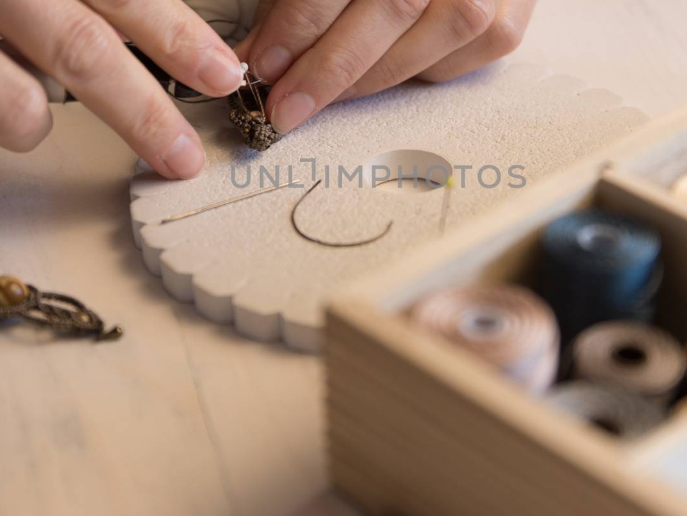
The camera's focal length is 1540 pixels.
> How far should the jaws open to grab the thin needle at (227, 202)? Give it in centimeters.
0.1 cm
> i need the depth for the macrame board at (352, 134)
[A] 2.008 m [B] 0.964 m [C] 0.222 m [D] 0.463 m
[D] 0.463 m
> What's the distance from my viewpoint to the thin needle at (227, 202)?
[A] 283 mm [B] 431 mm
[B] 431 mm
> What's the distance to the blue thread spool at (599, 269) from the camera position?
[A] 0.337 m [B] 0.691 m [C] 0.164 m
[A] 0.337 m
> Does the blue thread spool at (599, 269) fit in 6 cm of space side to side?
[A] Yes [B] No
[A] Yes
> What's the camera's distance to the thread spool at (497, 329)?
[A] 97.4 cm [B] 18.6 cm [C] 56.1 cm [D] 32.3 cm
[D] 32.3 cm
